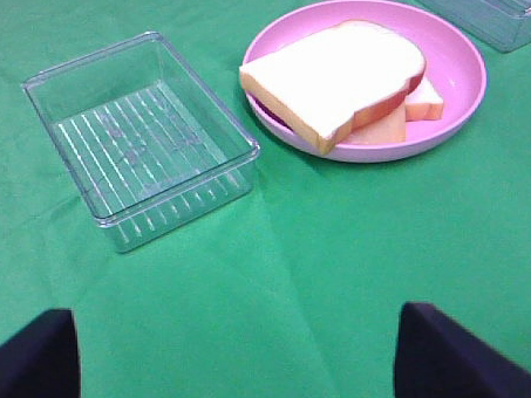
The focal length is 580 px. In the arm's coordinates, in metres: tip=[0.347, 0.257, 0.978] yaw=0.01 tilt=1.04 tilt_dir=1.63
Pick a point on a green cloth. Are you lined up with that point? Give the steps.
Green cloth: at (238, 337)
Going straight down, the gripper lands: below the image
Error right in the image ≈ -0.011 m
Error up in the image ≈ 0.116 m
Image right, in the arm's axes = (cos(yaw), sin(yaw)) = (cos(0.01), sin(0.01)) = (1.000, 0.010)
Image up, in the arm's axes = (-sin(yaw), cos(yaw)) = (-0.010, 1.000)
Move = error right · image right + error up · image up = -0.011 · (1.000, 0.010) + 0.116 · (-0.010, 1.000) = (-0.012, 0.116) m
New position = tip + move = (0.347, 0.257) + (-0.012, 0.116) = (0.335, 0.373) m
Length of the move = √((-0.012)² + 0.116²) = 0.117 m
Lined up (within 0.02 m)? 0.117 ≥ 0.02, so no
